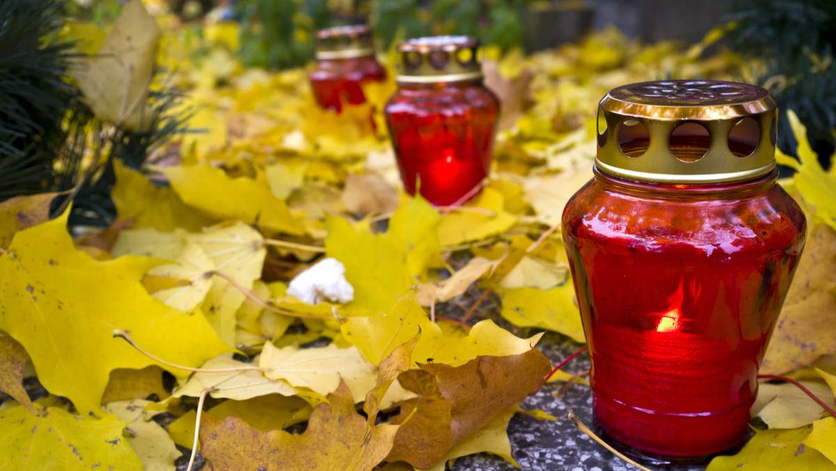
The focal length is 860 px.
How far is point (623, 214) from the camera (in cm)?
36.9
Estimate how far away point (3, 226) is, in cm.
48.3
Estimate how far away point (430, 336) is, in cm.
39.1
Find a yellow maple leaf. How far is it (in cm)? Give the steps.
Position in the image: (430, 338)
Edges: (340, 329), (536, 344)
Apparent size = sqrt((536 - 340)^2 + (344 - 329)^2) = 197 px
True size: about 9.0 cm
Depth = focal length * true size / apparent size = 860 * 9.0 / 197 = 39.3 cm
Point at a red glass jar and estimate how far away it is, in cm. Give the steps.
Position in the image: (680, 261)
Edges: (669, 455), (693, 83)
Apparent size = sqrt((693 - 669)^2 + (455 - 83)^2) = 373 px
True size: about 16.0 cm
Depth = focal length * true size / apparent size = 860 * 16.0 / 373 = 36.9 cm
